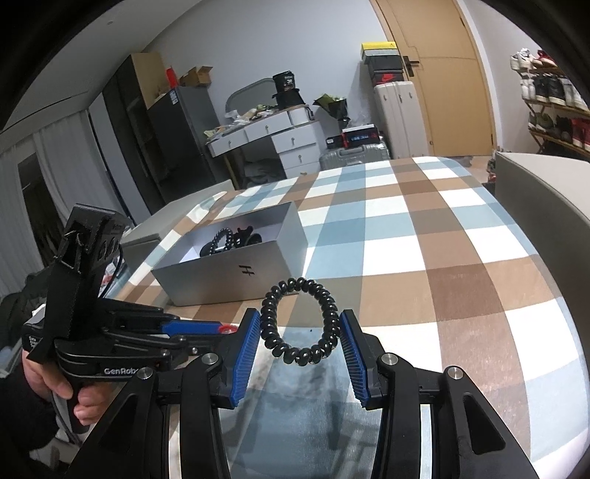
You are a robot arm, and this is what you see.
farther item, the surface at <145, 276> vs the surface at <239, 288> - the surface at <145, 276>
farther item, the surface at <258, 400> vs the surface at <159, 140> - the surface at <159, 140>
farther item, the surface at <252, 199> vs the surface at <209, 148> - the surface at <209, 148>
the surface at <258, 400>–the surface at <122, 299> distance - 401mm
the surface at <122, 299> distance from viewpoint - 358mm
